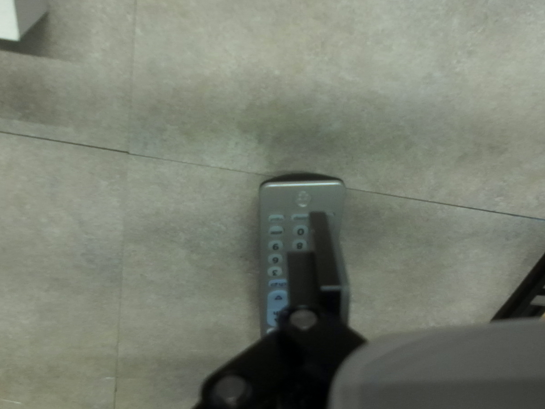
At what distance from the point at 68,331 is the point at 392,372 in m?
0.352

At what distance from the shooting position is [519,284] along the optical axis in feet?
1.198

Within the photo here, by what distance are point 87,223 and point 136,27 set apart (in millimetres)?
131

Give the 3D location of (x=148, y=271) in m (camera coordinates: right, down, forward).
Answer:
(-0.085, 0.047, 0.332)

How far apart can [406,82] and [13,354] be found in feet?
1.172

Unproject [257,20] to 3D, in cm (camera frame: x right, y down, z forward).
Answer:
(-0.7, -8.8, 23.1)

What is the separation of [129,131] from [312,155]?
0.339ft

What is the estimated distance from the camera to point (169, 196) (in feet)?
0.960

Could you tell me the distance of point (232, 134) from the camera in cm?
26.9

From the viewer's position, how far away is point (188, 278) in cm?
33.9

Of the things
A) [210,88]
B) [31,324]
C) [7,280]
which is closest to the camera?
[210,88]

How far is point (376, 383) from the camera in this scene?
0.072 m

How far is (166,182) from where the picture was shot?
286mm

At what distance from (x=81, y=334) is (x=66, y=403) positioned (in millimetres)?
109

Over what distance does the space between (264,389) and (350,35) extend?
0.629ft

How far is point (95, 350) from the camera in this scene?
0.387 meters

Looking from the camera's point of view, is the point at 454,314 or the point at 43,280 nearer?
the point at 43,280

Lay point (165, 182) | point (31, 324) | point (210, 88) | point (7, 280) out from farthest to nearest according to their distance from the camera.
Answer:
point (31, 324) > point (7, 280) > point (165, 182) > point (210, 88)

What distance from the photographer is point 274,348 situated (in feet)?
0.342

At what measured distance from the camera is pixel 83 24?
228 mm

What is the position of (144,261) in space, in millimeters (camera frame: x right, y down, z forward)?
(-87, 39, 327)

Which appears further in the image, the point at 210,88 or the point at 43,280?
the point at 43,280

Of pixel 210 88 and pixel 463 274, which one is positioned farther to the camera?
pixel 463 274
